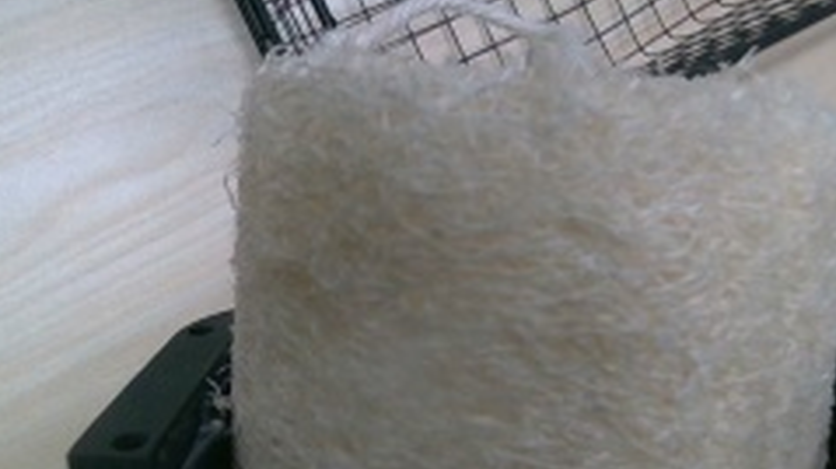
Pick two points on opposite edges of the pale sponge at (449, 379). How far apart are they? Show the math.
Physical size ≈ 5.7 cm
Edge pixels: (236, 379), (830, 379)
Apparent size = 830 - 236 = 594 px
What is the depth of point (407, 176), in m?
0.06
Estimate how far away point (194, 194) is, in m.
0.23
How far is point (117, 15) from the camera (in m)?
0.22
